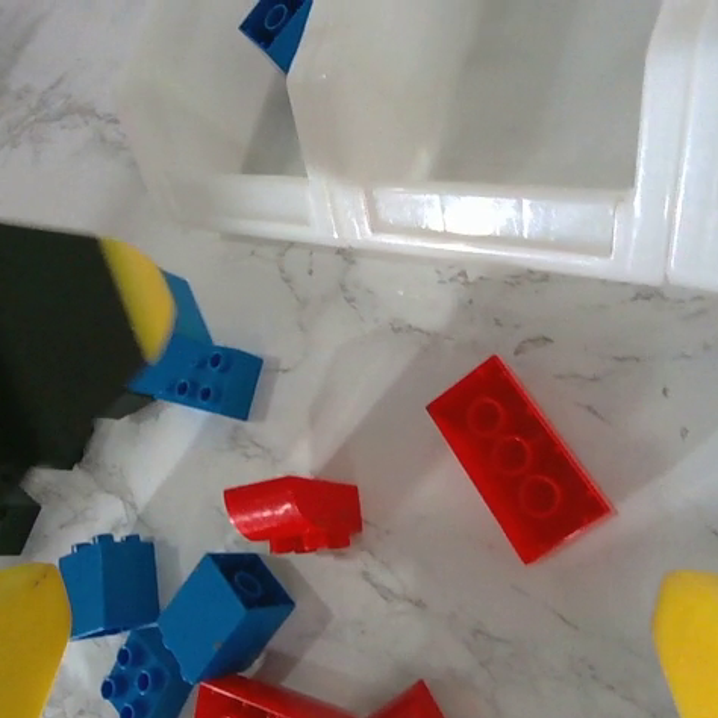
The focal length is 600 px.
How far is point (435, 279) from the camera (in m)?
0.25
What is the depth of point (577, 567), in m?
0.20
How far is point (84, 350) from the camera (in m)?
0.14
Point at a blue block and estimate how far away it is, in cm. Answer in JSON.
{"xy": [231, 606], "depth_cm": 22.7}
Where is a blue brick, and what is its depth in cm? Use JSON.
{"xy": [147, 689], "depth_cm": 24.5}
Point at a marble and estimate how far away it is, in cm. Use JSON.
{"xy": [696, 402], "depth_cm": 19.3}
